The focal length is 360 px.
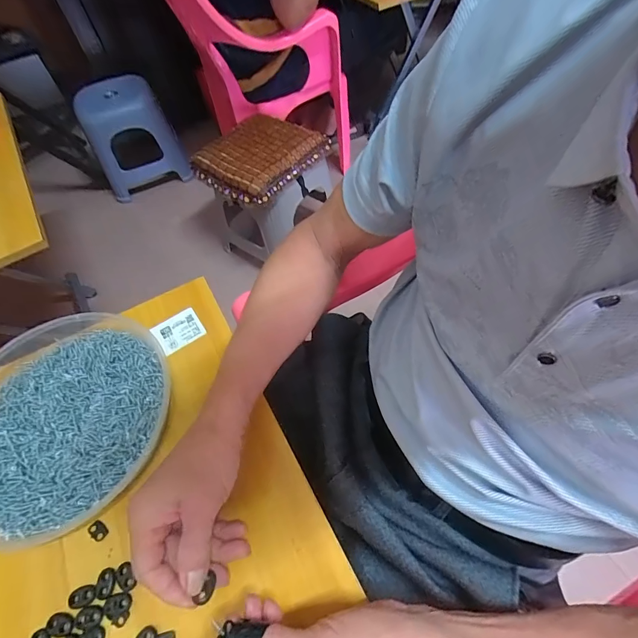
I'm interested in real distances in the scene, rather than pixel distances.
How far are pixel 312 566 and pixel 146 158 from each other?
1.408m

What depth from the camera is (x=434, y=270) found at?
0.316 metres

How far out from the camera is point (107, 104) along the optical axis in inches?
45.92

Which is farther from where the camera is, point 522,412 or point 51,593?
point 51,593

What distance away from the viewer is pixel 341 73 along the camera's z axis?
1107 mm

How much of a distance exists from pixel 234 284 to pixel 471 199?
1052 millimetres

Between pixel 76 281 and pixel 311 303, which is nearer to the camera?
pixel 311 303

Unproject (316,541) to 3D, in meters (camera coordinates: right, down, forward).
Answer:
(-0.002, 0.196, 0.318)

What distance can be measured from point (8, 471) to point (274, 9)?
1.059 metres

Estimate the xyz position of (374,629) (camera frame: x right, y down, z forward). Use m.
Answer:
(0.036, 0.198, 0.231)

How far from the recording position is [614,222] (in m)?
0.175

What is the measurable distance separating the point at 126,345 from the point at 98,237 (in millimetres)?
910

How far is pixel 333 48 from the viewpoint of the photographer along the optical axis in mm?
1066

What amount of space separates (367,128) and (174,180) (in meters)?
0.812

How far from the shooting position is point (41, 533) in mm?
309

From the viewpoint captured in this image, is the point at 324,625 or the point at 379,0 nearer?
the point at 324,625

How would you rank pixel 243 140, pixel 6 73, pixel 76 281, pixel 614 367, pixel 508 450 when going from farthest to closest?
pixel 6 73 → pixel 76 281 → pixel 243 140 → pixel 508 450 → pixel 614 367

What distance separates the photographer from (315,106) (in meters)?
1.368

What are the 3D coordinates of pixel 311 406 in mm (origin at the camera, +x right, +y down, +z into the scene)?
(-9, 105, 436)

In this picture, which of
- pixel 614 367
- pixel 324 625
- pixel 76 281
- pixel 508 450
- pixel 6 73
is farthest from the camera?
pixel 6 73

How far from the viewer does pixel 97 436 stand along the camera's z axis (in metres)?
0.363

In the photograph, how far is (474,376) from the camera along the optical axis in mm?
283

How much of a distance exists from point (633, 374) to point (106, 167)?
5.210 ft
